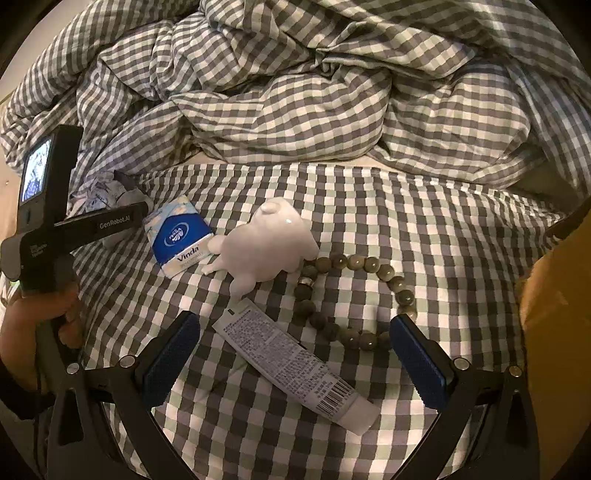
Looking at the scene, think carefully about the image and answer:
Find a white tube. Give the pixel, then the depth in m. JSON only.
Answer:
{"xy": [291, 366], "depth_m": 0.119}

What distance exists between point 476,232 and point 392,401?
16.6 centimetres

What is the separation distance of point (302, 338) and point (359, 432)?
70mm

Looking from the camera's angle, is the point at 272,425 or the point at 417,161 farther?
the point at 417,161

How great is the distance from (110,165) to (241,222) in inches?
10.51

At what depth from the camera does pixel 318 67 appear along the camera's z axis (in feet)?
0.616

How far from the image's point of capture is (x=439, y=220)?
175 mm

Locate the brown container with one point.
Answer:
(553,332)

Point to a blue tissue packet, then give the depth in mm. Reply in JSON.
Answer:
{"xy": [177, 236], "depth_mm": 169}

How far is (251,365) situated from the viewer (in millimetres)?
125

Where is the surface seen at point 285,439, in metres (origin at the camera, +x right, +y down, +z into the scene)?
(-0.006, 0.108, 0.095)

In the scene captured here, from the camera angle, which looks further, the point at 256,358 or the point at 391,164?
the point at 391,164

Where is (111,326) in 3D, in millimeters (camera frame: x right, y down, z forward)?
(-156, 67, 139)

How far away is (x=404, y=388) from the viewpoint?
0.107m

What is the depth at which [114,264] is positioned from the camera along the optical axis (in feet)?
0.612

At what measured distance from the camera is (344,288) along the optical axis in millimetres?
153

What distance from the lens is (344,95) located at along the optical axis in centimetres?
19.1

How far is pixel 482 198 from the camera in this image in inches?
6.95

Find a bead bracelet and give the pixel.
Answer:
[354,295]

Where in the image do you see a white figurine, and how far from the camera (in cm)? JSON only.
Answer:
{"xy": [266, 244], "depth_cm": 14.3}

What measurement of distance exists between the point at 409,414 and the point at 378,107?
0.864ft

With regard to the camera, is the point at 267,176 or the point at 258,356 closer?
the point at 258,356
